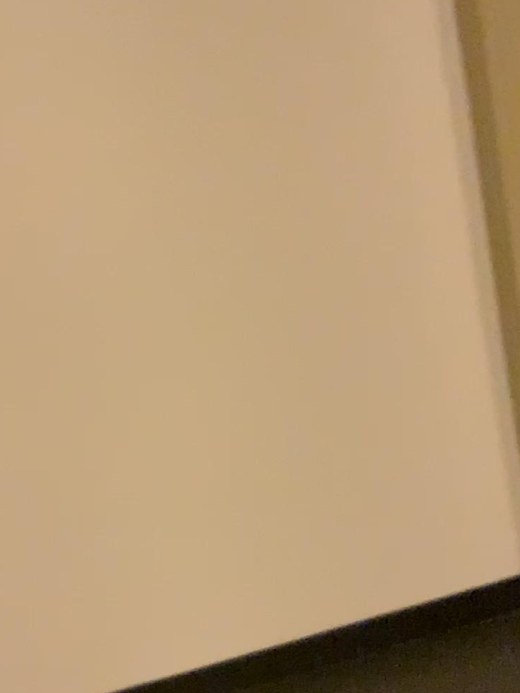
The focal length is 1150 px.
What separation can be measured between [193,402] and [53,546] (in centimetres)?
48

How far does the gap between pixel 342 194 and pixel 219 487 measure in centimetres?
77

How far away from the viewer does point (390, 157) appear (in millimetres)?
2766

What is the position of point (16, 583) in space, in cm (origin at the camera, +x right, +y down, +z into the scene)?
(-58, 57, 271)

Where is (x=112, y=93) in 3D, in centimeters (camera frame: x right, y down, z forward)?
(-33, -56, 258)

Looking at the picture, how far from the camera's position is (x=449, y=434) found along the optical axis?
2924 mm

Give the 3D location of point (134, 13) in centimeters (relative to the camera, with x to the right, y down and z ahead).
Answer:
(-28, -73, 256)

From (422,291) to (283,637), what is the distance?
0.95m

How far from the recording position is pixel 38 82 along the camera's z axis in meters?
2.53

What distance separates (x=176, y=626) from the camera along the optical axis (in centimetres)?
284

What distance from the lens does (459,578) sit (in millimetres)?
2989

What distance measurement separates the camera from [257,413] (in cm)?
279

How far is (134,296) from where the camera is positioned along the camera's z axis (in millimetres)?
2667

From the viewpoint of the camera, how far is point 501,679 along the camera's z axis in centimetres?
270

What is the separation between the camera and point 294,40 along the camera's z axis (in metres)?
2.66
